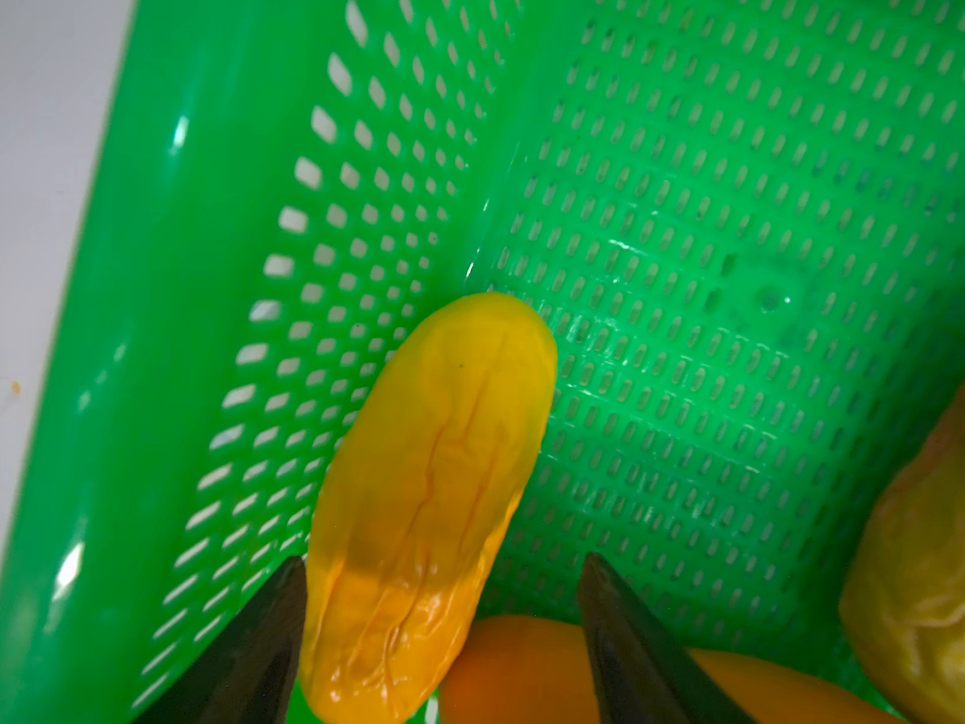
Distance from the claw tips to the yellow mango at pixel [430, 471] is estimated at 24 mm.
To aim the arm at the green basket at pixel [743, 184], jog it 95 mm to the right and 74 mm up.
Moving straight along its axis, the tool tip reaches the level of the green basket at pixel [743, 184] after 76 mm.
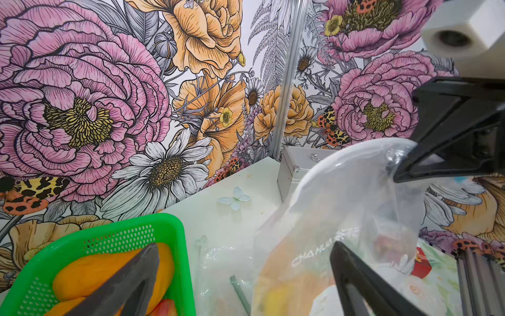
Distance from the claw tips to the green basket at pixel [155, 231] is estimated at 414 mm.
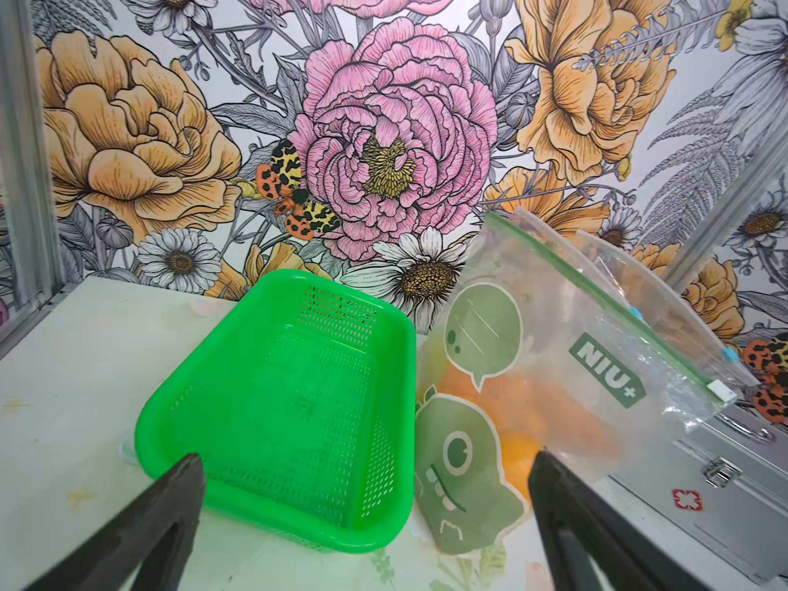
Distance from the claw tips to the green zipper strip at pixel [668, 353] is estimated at 308 mm.
